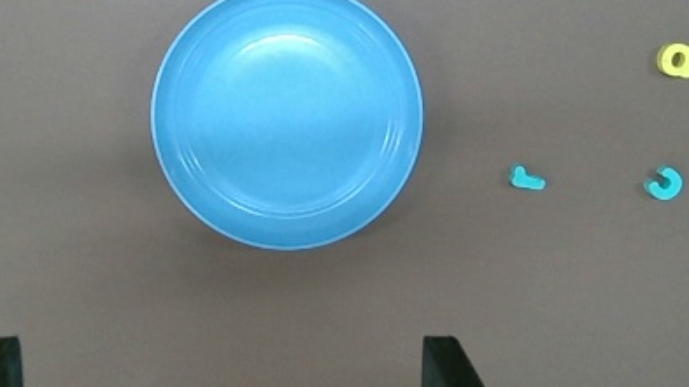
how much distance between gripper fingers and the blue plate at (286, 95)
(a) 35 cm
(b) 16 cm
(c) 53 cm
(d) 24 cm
(a) 35 cm
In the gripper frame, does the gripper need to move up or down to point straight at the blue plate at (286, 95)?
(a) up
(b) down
(a) up
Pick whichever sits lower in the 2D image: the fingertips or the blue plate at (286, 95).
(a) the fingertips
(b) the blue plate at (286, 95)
(a) the fingertips
